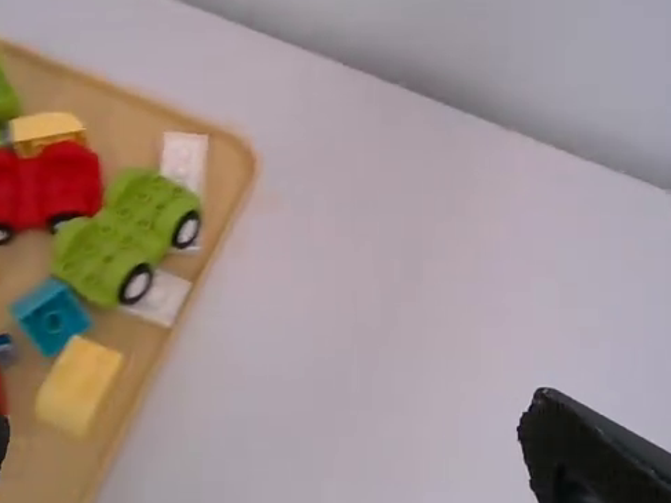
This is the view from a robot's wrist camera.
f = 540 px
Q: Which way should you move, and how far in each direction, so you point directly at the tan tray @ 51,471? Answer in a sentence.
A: In the plane normal to the approach direction, the tool must move to align with the tan tray by 0.112 m left and 0.176 m down.
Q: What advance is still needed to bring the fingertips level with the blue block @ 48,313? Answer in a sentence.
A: Along the gripper's pointing direction, the blue block @ 48,313 lies ahead of the fingertips by 0.185 m.
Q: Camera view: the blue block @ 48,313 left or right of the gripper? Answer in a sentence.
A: Aligning the TCP with the blue block @ 48,313 requires a shift to the left.
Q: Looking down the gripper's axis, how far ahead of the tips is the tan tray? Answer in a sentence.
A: Only counting the approach direction, the tan tray is forward of the fingertip plane by 0.130 m.
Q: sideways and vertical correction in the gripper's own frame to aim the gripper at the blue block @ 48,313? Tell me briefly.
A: Move 0.122 m left and 0.112 m down.
